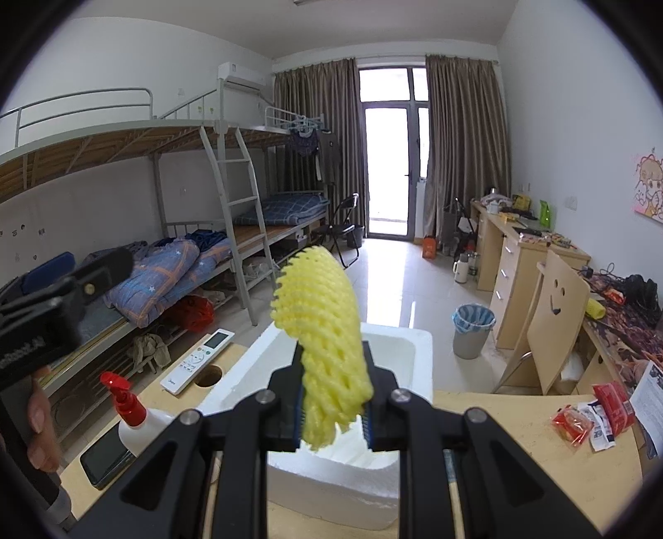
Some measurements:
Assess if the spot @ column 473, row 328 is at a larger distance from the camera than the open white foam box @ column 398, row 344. Yes.
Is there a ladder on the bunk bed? Yes, a metal ladder leads up to the top bunk.
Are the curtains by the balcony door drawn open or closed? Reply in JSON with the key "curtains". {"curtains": "open"}
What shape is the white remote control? The remote control is a long, slim rectangle with rounded corners.
